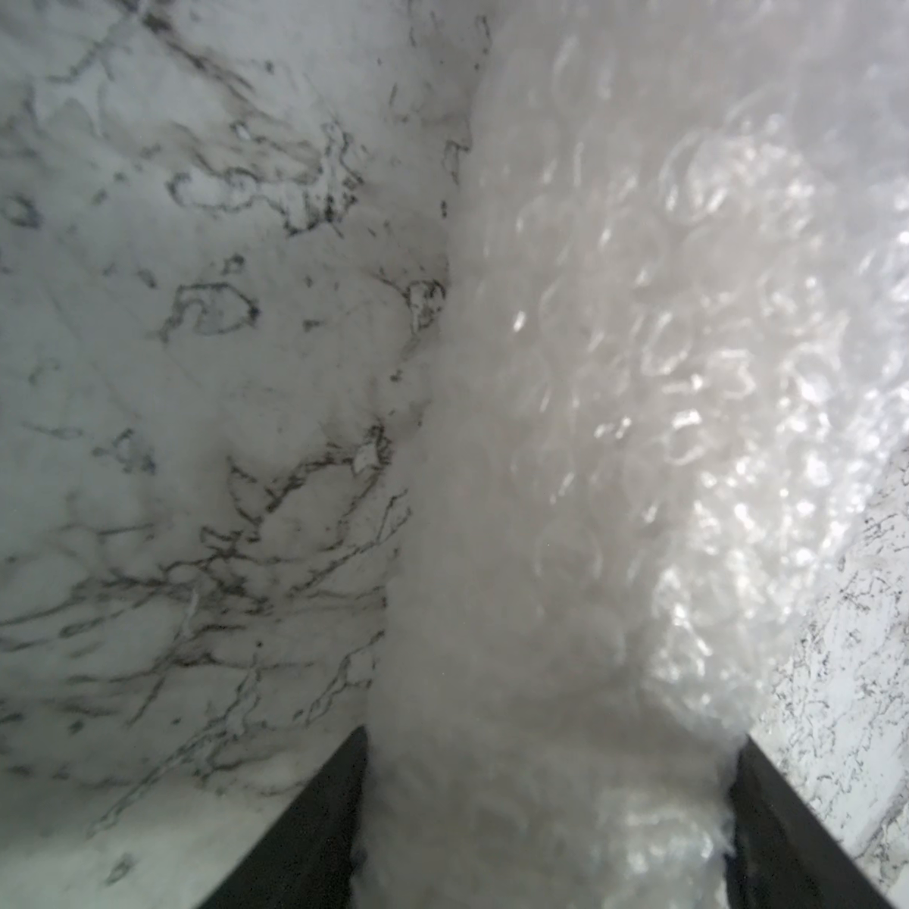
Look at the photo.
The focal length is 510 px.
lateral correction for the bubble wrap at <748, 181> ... Right
